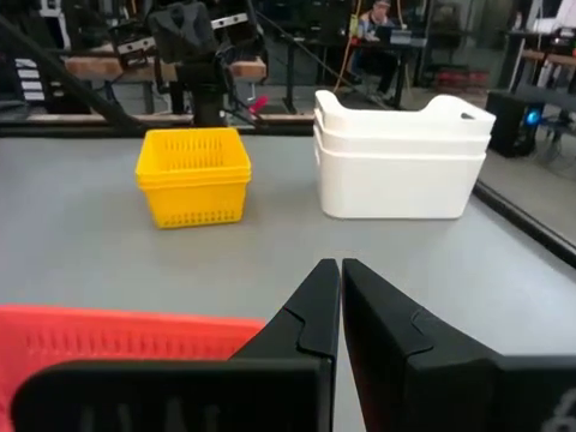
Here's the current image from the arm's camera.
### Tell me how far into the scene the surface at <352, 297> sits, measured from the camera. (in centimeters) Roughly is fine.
9 cm

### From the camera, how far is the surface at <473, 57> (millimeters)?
4367 mm

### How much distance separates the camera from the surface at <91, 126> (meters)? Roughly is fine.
0.70 m

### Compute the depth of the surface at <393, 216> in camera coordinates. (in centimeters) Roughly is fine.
46 cm

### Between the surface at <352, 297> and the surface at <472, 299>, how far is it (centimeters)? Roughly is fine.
29 cm

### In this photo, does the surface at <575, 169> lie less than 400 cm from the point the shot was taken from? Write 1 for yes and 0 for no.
1

